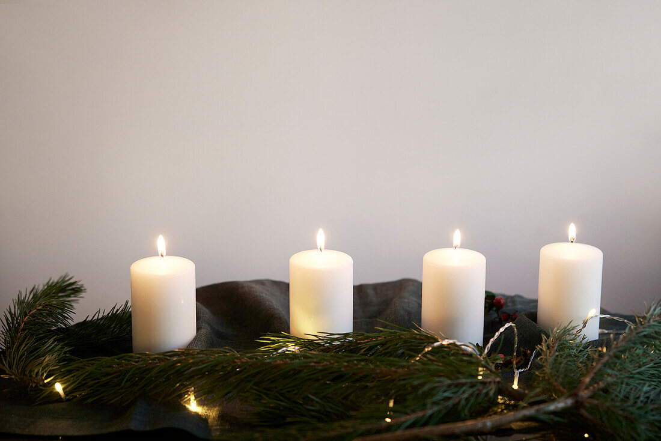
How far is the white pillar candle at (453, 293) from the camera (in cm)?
68.1
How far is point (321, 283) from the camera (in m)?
0.68
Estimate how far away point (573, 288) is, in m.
0.72
